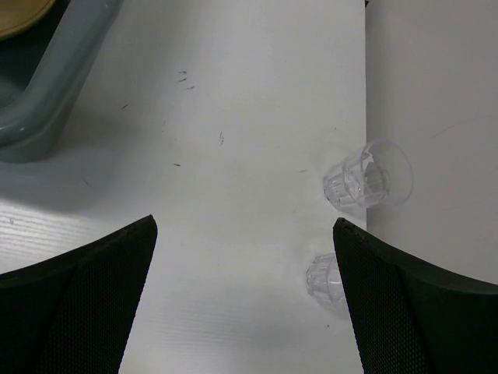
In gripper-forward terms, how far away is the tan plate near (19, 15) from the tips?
About 0.239 m

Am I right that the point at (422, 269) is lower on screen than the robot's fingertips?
Yes

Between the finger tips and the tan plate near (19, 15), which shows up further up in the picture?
The tan plate near (19, 15)

